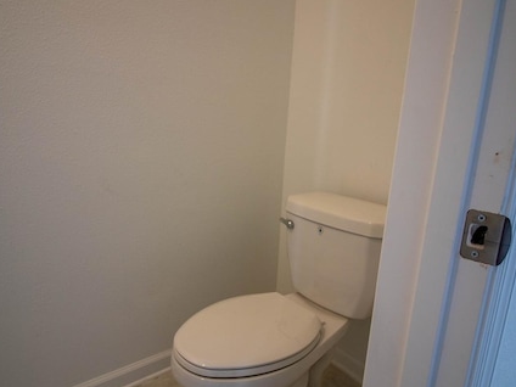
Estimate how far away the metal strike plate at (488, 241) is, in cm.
33.6
